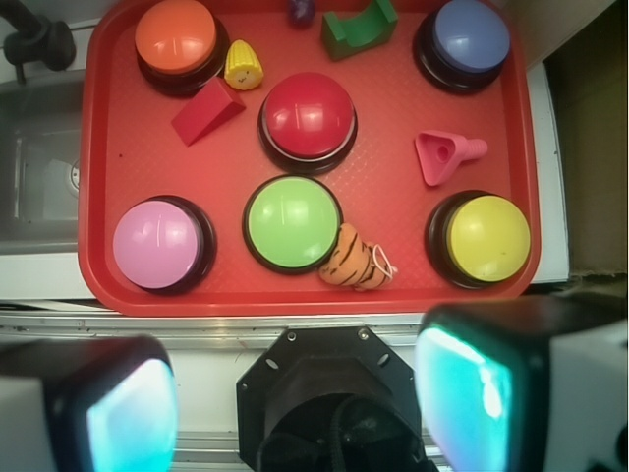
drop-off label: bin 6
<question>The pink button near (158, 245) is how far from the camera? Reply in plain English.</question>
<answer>Around 25.8cm.</answer>
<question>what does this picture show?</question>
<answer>a red tray holding colorful round push buttons and a few small toys, seen from above with a robot gripper at the bottom edge.</answer>
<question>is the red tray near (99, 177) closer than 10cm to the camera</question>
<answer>Nope.</answer>
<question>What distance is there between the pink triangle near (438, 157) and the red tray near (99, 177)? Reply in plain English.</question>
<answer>It comes to 30.5cm.</answer>
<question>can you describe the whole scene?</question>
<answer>a red tray with round buttons in several colors and some small toys and blocks sits on a white surface beside a grey sink with a black faucet. the gripper's two fingers, glowing blue-green, reach in from the bottom of the view.</answer>
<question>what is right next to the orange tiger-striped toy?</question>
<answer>the green button is right next to it.</answer>
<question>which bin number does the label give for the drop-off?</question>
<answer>bin 6</answer>
